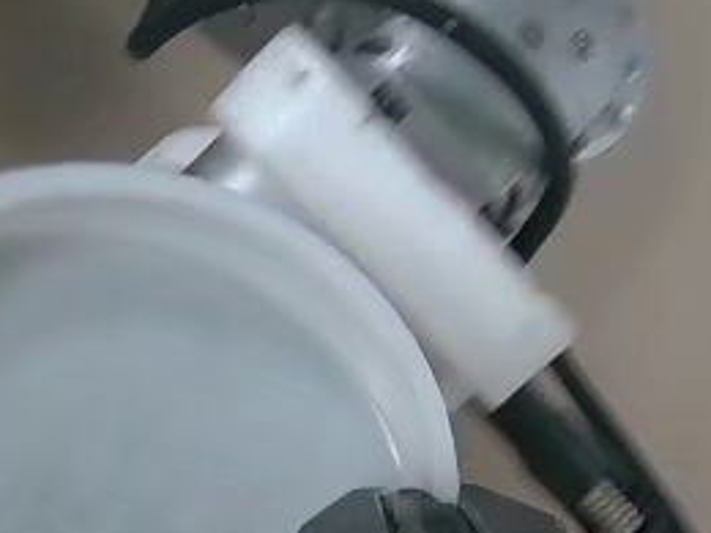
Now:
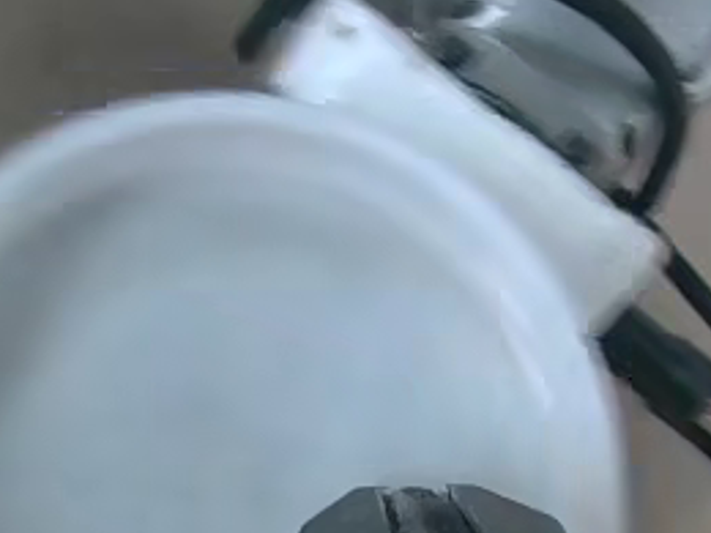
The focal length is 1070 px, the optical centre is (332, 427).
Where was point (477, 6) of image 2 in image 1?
[387, 45]
